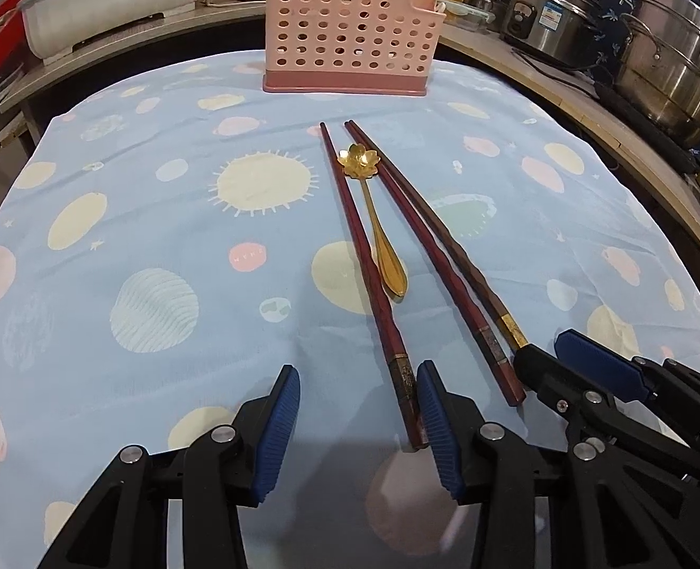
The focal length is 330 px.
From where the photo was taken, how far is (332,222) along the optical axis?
177 millimetres

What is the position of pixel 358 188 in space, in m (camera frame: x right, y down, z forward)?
(0.005, -0.061, 0.199)

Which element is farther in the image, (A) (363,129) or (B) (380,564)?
(A) (363,129)

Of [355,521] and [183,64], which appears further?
[183,64]

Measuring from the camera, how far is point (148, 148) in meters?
0.209

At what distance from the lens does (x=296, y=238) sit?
0.168 metres

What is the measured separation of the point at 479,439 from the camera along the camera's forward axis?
2.83 inches

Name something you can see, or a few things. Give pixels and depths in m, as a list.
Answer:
- desk (143, 240): 0.156 m
- spoon (382, 240): 0.173 m

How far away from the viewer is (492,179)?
227 millimetres

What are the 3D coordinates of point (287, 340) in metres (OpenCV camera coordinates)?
(-0.027, 0.023, 0.134)

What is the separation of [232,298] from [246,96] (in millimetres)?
236

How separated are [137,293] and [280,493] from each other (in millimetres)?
114

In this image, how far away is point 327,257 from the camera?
0.163 metres

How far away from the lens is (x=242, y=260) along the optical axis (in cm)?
15.6

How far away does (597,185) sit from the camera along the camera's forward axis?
26.3cm

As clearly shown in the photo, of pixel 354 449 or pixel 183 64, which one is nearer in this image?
pixel 354 449

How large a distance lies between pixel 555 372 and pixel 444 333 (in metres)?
0.055

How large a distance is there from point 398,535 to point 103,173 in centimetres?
29.0
